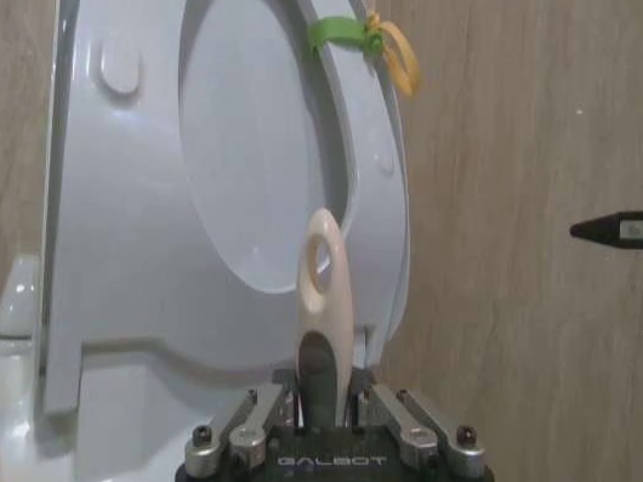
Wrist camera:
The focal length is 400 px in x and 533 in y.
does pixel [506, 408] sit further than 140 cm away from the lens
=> Nope.
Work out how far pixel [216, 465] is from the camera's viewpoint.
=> About 11.6 cm.
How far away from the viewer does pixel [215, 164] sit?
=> About 41.8 cm.
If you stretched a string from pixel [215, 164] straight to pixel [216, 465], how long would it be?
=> About 33.2 cm.
